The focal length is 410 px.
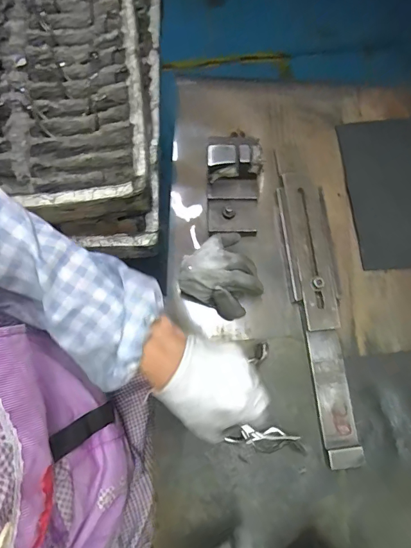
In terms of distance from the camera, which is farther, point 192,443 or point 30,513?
point 192,443

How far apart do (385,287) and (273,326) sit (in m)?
0.157

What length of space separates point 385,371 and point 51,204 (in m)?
0.495

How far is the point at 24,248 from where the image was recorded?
330 mm

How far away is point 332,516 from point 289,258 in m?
0.293

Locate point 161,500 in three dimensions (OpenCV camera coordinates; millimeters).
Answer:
(-48, 250, 447)

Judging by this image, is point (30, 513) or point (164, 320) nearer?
point (30, 513)

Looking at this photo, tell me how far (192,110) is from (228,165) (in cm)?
14.7

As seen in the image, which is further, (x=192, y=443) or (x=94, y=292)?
(x=192, y=443)

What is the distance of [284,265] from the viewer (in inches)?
19.84

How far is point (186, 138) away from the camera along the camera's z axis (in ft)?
1.829

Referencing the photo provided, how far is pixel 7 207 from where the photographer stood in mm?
331

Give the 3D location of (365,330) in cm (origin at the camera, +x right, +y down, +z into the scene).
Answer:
(20.0, 7.0, 50.6)

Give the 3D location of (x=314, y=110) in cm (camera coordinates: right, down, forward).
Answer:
(15.6, -23.5, 58.3)

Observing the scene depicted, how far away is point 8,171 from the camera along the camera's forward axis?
0.616m

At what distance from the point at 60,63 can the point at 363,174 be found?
53.0cm

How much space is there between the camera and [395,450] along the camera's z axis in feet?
1.528

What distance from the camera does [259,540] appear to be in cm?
44.0

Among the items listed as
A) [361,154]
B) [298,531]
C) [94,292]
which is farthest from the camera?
[361,154]

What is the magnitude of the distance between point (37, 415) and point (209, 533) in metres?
0.262

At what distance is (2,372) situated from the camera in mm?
274

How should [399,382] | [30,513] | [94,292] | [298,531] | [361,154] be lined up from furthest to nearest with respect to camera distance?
[361,154] > [399,382] > [298,531] > [94,292] > [30,513]

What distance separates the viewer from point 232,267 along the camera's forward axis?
0.454m
